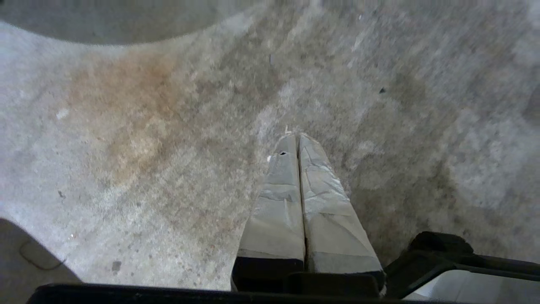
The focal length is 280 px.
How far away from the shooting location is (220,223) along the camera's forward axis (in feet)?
1.839

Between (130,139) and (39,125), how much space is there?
19.3 centimetres

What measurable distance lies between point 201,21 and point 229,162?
0.301 meters

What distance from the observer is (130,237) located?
1.834 ft

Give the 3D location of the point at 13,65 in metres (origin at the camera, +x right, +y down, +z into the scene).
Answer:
(-0.531, -0.189, 0.565)

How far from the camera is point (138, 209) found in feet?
1.837

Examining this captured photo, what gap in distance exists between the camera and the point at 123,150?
56.3cm

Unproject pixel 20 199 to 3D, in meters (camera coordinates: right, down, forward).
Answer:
(-0.514, 0.088, 0.560)

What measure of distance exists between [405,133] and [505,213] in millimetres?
270

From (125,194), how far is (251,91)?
33.5 cm

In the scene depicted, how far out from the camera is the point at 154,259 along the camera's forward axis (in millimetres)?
558

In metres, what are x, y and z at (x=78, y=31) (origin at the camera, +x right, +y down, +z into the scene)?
(-0.399, -0.261, 0.568)

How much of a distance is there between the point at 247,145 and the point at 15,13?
0.553 metres

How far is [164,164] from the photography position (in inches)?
22.14

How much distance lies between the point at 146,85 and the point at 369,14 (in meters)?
0.492

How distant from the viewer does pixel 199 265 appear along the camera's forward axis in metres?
0.558

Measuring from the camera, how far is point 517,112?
22.59 inches

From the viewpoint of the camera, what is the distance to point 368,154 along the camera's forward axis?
0.569 metres
